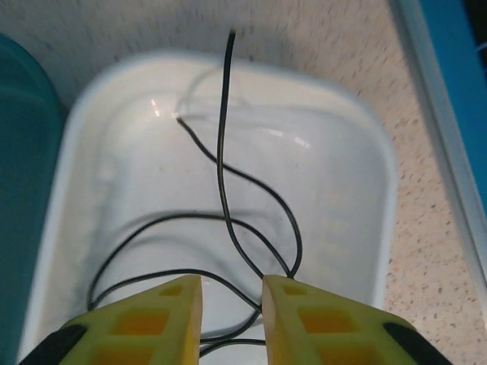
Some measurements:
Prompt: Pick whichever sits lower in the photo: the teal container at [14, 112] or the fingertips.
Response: The fingertips

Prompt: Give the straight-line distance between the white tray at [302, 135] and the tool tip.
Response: Approx. 14 cm

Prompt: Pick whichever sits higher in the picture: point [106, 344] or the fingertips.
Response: The fingertips

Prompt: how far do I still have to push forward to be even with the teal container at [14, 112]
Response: Approx. 13 cm

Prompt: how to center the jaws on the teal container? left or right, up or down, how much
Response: 14 cm left / 2 cm up

